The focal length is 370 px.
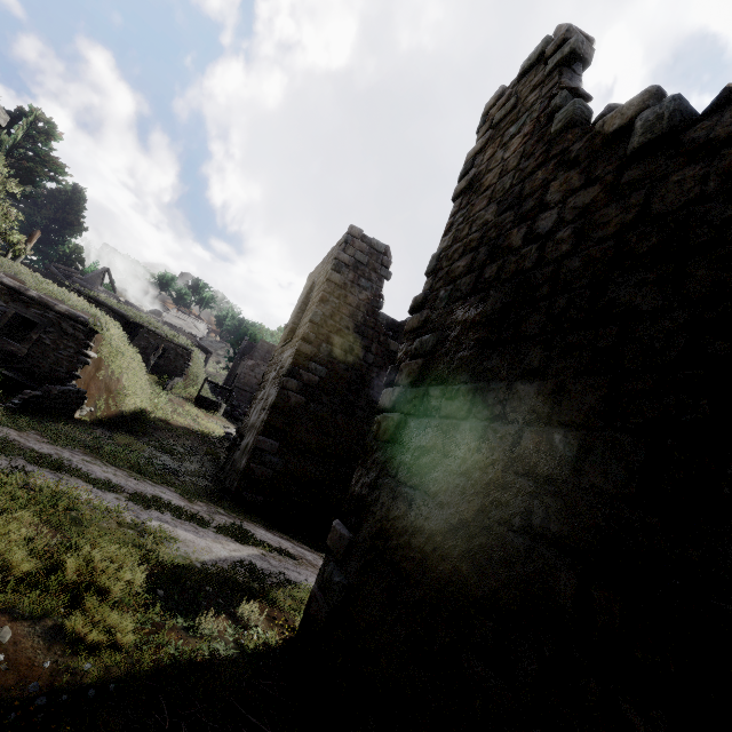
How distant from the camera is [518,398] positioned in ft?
10.5

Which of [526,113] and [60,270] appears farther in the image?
[60,270]

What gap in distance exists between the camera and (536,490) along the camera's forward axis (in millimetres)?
2656

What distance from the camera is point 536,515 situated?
2.56m

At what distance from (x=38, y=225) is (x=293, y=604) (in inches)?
2597

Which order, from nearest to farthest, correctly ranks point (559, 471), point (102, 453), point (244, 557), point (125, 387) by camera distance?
point (559, 471) < point (244, 557) < point (102, 453) < point (125, 387)

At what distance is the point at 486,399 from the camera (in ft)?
11.7

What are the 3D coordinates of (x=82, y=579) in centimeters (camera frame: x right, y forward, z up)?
(-304, 393, -229)

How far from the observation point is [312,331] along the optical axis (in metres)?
12.7

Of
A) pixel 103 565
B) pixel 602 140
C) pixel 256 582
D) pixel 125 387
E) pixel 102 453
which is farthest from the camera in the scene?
pixel 125 387

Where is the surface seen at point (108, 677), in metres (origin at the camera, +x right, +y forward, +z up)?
(-2.13, 3.02, -2.57)

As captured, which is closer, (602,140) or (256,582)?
(602,140)

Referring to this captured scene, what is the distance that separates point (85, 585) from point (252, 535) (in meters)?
4.81

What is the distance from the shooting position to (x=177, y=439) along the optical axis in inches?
647

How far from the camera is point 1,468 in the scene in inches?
204

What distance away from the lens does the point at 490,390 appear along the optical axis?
11.8ft

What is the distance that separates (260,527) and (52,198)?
208ft

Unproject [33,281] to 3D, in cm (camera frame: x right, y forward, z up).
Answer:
(-1168, 1287, 296)

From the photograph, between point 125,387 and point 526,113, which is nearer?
point 526,113

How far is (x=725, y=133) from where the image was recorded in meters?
2.54

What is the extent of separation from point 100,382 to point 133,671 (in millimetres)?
12504

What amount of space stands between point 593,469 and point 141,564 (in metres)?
5.72

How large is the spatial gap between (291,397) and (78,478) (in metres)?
6.27
